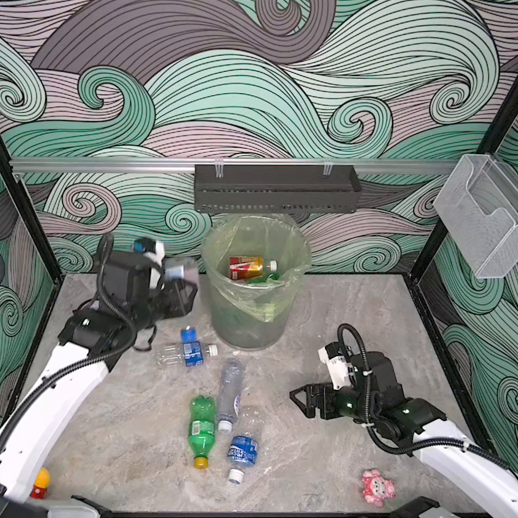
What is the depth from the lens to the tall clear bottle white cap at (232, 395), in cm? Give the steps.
Edges: (227, 431), (237, 359)
Physical span ~ 18.9 cm
Apparent span = sqrt((237 - 227)**2 + (431 - 359)**2) = 73 px
Focal length ~ 380 px
Distance from the camera = focal length * physical span / apparent span = 380 * 18.9 / 73 = 98.4 cm
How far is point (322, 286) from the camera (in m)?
1.21
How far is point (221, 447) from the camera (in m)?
0.88
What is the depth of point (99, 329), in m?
0.50
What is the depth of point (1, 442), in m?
0.41
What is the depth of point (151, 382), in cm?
98.9
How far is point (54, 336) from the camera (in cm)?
108.2
